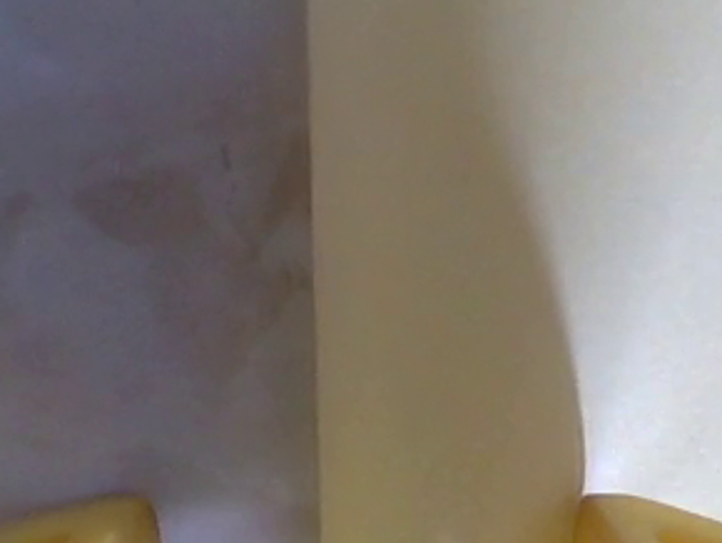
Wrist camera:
Operator: From this vantage point, how far off is point (436, 267)? No need to be exact. Reply in plain English.
Robot: Looks like 10cm.
Operator: distance from camera to point (342, 26)? No need to be exact. Reply in plain English.
Robot: Depth: 8cm.
Operator: What's the distance to point (95, 384) from the camera position? No need to be exact. Reply in plain English.
Robot: Maybe 9cm.
